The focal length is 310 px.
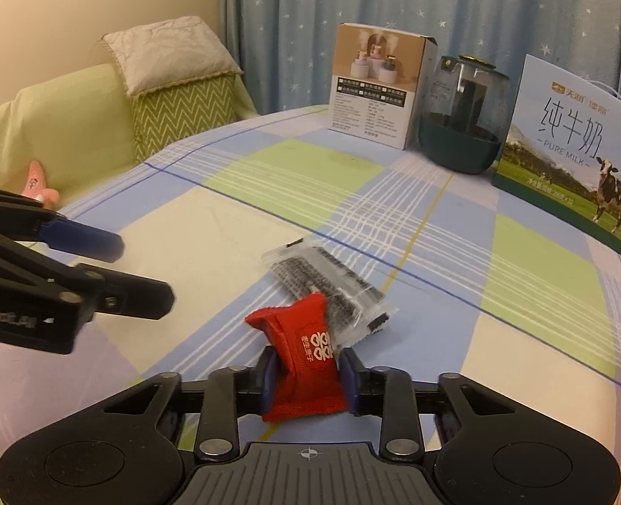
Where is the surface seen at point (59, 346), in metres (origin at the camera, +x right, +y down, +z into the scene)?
(-0.075, 0.026, 0.070)

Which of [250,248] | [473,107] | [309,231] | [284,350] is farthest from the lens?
[473,107]

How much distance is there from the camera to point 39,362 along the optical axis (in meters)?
0.143

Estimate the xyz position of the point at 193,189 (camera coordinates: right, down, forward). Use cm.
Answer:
(-12.1, -6.6, 31.2)

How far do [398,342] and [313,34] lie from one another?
1.104m

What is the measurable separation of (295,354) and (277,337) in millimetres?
11

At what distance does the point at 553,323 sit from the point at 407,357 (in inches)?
5.55

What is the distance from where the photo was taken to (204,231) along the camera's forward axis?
25.8 cm

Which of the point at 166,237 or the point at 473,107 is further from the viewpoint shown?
the point at 473,107

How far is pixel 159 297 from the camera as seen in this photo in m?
0.126

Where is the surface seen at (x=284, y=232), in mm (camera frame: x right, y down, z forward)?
(-21, -17, 263)

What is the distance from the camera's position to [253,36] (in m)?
1.097

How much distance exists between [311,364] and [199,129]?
1.074m

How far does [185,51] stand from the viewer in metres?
0.898

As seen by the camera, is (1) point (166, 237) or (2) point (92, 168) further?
(2) point (92, 168)

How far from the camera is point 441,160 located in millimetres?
410

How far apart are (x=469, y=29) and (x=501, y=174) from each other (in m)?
0.442

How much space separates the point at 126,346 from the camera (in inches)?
6.49

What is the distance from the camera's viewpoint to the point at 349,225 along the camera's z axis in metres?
0.274

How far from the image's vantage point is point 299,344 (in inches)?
5.16

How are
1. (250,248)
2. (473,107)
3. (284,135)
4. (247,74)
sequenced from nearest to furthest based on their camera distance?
(250,248) < (473,107) < (284,135) < (247,74)

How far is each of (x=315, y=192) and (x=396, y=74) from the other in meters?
0.240

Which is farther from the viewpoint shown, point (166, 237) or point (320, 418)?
point (166, 237)
